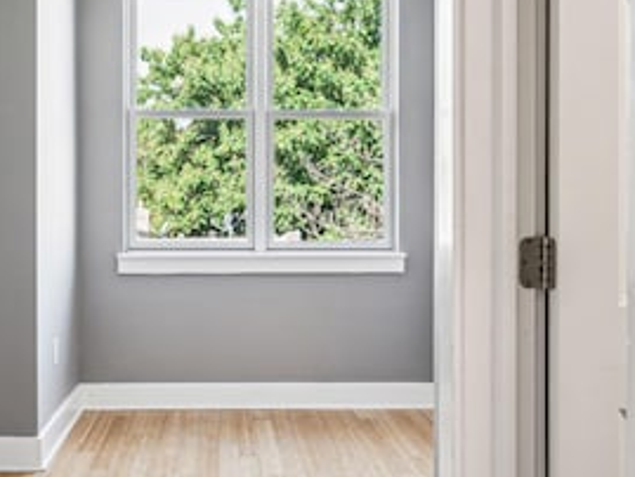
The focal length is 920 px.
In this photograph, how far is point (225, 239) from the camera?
5099mm

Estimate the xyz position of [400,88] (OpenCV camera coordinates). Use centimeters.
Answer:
(45, -83, 514)

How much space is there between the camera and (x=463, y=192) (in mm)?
1614

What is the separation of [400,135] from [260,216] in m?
0.89

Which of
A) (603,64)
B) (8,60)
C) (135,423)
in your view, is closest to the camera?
(603,64)

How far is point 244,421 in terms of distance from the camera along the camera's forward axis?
478cm

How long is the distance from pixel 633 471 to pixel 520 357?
771 mm

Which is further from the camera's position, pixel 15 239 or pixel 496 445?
pixel 15 239

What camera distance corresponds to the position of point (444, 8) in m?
1.66

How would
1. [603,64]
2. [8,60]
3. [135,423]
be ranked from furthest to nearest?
1. [135,423]
2. [8,60]
3. [603,64]

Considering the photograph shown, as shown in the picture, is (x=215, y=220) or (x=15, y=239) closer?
(x=15, y=239)

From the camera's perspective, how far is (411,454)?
4.24m

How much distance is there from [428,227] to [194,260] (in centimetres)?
131

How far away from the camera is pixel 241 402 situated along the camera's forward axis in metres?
5.04

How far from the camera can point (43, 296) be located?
3.97 meters

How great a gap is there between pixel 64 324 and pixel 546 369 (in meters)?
3.32

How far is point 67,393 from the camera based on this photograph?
4574 millimetres

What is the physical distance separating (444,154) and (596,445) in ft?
1.82

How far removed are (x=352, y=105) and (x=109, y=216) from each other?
4.88 feet

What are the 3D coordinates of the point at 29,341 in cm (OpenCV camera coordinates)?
(-124, 44, 383)

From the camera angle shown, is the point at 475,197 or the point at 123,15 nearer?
the point at 475,197

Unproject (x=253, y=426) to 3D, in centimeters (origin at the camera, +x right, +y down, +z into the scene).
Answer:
(-33, 96, 468)

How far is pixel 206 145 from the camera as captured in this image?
16.6 ft
